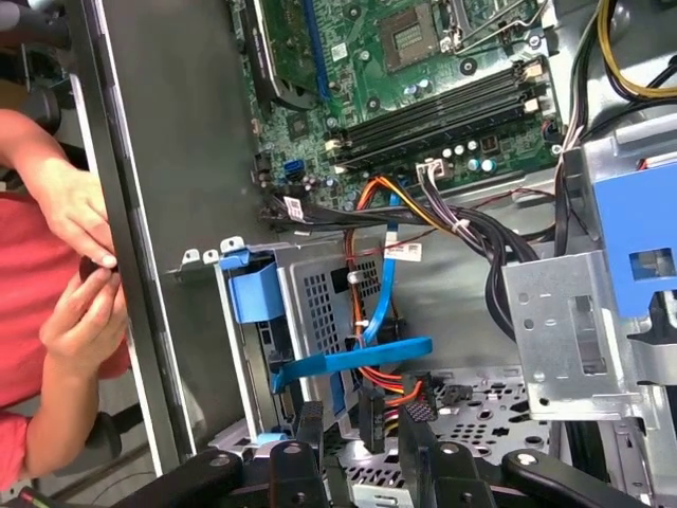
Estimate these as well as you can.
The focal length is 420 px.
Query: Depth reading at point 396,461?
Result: about 21.3cm
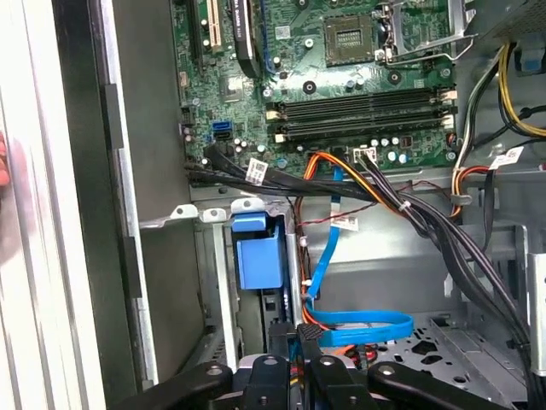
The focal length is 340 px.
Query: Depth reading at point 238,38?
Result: about 24.0cm
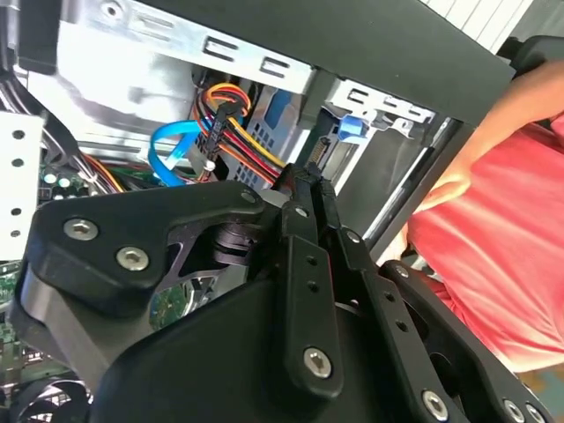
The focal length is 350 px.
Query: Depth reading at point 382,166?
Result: about 25.6cm
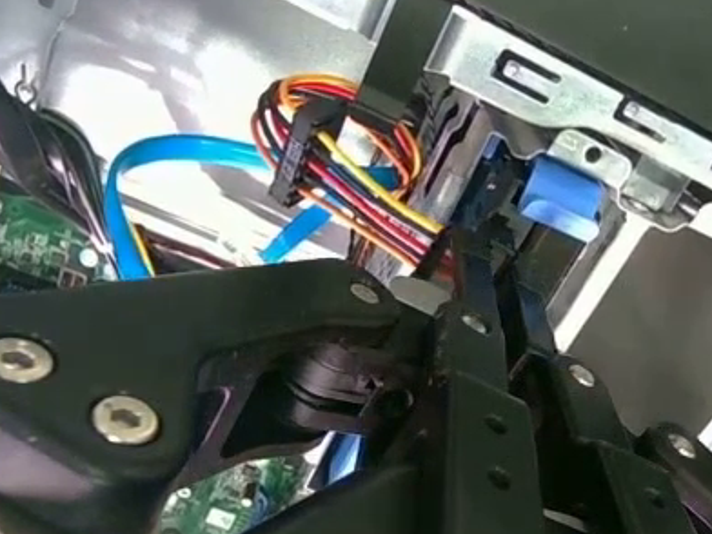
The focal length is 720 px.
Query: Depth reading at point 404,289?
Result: about 12.3cm
